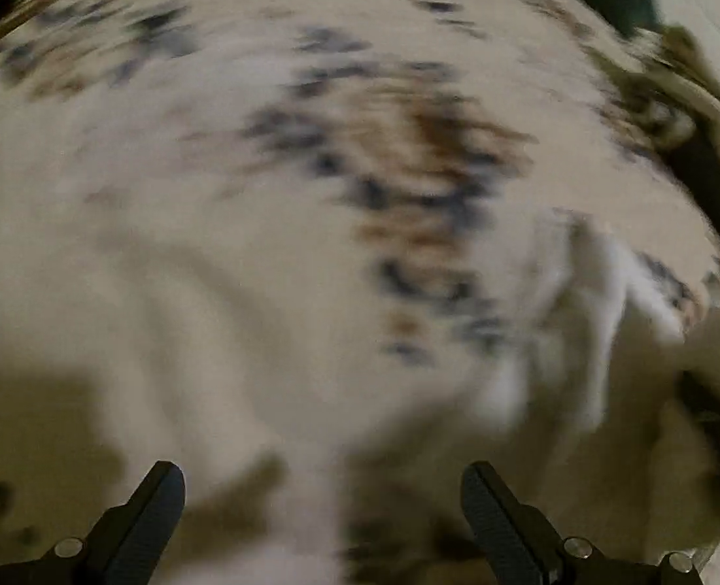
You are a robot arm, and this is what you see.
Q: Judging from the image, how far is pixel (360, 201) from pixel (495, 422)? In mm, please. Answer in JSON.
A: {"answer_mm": 136}
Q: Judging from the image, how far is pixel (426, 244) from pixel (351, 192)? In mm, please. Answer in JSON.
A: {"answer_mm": 50}
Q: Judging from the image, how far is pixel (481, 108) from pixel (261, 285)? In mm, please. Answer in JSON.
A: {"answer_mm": 240}
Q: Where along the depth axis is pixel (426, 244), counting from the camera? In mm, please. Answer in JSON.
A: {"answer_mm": 222}
